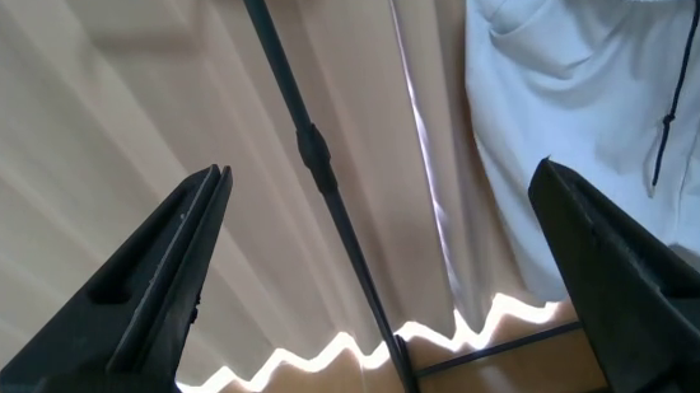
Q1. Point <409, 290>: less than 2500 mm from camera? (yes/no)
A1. yes

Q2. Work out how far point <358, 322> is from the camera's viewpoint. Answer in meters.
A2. 1.062 m, roughly.

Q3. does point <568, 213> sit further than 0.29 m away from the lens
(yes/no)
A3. no

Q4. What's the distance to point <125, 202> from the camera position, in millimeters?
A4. Depth: 732 mm.

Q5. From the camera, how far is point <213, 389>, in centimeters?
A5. I'd say 122.4 cm.

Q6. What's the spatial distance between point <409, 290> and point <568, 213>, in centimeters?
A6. roughly 91.7 cm

